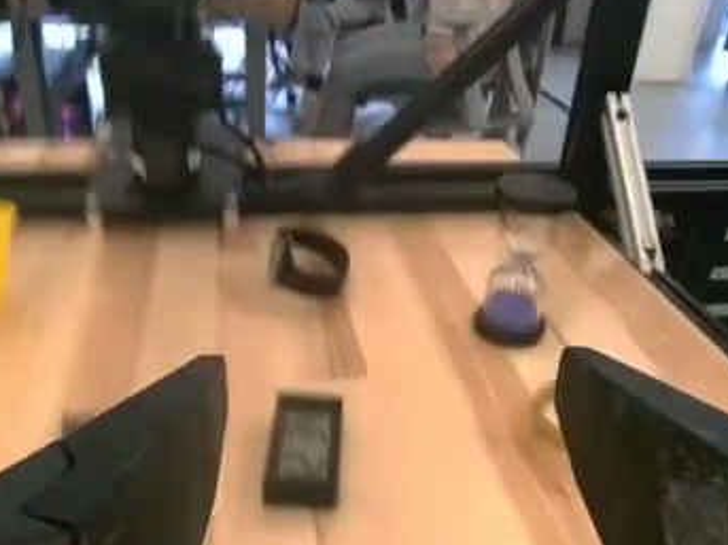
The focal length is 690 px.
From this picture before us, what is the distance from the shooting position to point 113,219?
546mm

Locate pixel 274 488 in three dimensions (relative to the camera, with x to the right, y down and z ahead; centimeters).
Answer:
(-4.1, 9.8, 31.2)

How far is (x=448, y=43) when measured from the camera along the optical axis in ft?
6.807

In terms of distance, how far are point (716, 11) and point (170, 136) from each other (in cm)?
405.8

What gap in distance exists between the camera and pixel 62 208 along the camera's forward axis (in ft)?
1.795

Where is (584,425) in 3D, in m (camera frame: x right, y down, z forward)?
(0.031, 0.022, 0.099)

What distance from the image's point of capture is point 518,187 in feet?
1.315

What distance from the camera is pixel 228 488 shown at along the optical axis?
322mm

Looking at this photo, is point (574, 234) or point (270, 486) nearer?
point (270, 486)

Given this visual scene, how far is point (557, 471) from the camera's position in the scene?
0.347 metres

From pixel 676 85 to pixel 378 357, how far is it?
4.114m

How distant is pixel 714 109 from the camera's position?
11.882ft

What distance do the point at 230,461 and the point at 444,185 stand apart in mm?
359

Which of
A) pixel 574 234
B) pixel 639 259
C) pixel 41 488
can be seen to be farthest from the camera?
pixel 574 234

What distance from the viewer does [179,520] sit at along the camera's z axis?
0.082 metres

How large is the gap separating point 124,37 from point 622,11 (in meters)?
0.380

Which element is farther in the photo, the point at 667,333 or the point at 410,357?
the point at 667,333

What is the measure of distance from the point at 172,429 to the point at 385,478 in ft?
0.886

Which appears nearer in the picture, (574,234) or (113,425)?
(113,425)

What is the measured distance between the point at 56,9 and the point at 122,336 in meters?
0.193

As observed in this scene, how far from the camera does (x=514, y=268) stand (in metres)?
0.408

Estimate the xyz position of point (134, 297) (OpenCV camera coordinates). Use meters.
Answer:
(-0.155, 0.017, 0.459)

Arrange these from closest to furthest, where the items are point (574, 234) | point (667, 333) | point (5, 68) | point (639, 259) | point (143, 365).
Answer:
point (143, 365)
point (667, 333)
point (639, 259)
point (574, 234)
point (5, 68)
